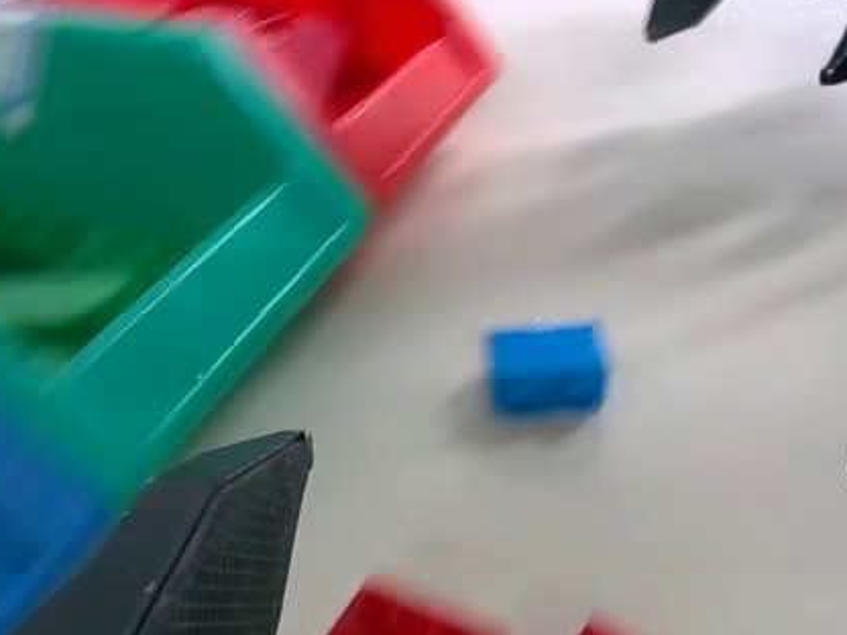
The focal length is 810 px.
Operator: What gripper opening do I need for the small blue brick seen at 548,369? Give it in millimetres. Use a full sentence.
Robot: Width-wise, the small blue brick seen at 548,369 comes in at 32 millimetres.
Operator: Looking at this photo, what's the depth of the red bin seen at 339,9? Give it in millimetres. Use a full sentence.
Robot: In camera coordinates, the red bin seen at 339,9 has a depth of 332 millimetres.
